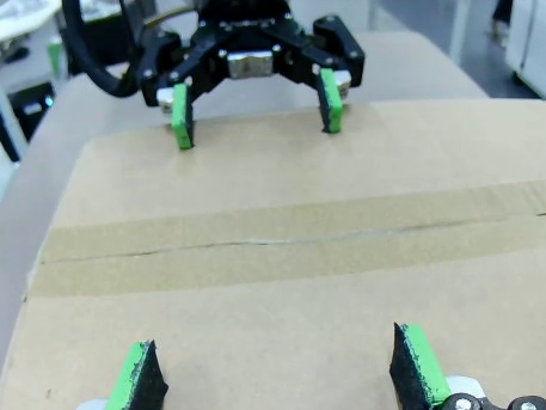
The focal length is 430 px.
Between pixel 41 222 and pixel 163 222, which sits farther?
pixel 41 222

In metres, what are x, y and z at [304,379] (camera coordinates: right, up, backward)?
(0.011, -0.060, -0.142)

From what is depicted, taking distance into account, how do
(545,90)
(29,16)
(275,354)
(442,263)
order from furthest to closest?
(545,90) → (29,16) → (442,263) → (275,354)

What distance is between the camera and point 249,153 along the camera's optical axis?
0.824 feet

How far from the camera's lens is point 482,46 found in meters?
2.786

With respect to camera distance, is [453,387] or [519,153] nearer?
[453,387]

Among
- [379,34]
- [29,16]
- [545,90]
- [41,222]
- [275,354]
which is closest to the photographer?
[275,354]

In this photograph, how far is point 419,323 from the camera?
15.7 cm

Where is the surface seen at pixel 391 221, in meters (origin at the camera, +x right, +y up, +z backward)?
(0.056, -0.007, -0.201)

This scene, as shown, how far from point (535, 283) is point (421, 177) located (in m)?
0.086

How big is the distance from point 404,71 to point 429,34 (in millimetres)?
2756

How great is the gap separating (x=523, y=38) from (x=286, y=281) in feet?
8.707

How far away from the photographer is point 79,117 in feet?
1.778

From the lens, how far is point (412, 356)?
0.113m

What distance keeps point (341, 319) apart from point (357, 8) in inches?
135.93

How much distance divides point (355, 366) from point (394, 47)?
60.7 cm

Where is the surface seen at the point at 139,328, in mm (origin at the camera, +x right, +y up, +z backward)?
(-54, -49, -164)

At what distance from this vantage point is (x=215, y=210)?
0.707ft

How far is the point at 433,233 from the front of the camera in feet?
0.636

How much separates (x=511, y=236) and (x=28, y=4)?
6.485ft

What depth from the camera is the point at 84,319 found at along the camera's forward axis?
0.168m

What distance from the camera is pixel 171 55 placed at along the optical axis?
292 mm

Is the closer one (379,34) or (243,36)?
(243,36)
